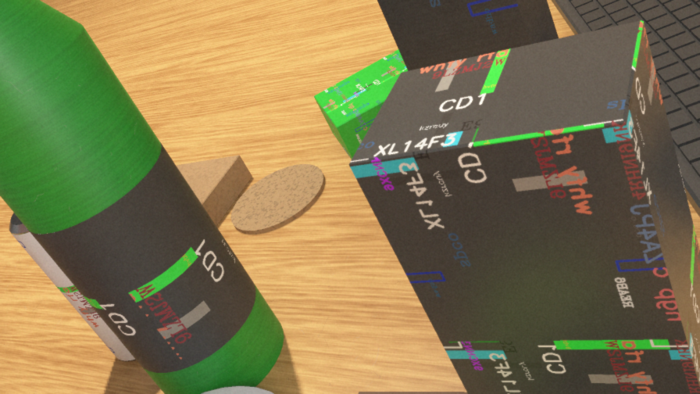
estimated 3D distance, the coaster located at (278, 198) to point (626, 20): 32.0 centimeters
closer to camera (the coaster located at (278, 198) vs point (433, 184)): Point (433, 184)
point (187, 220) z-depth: 44.3 centimeters
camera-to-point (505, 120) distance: 24.4 centimeters
